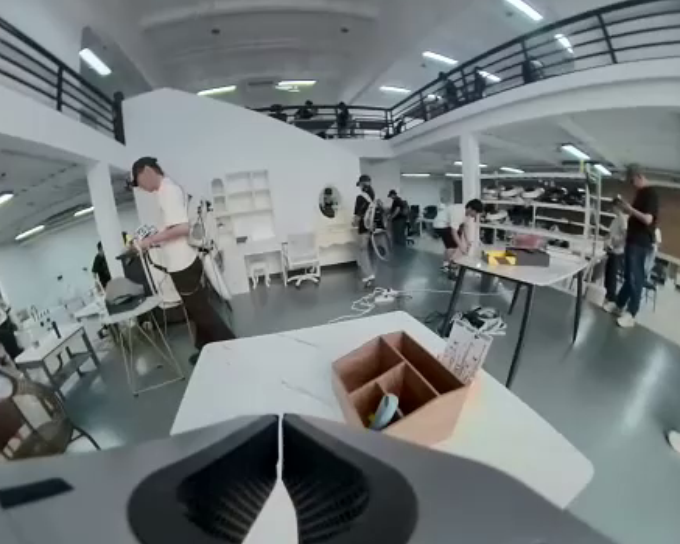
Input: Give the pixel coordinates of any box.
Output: [452, 414]
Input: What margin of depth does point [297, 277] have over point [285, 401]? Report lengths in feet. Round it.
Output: 11
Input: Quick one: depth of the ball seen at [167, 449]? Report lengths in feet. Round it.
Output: Not in frame.
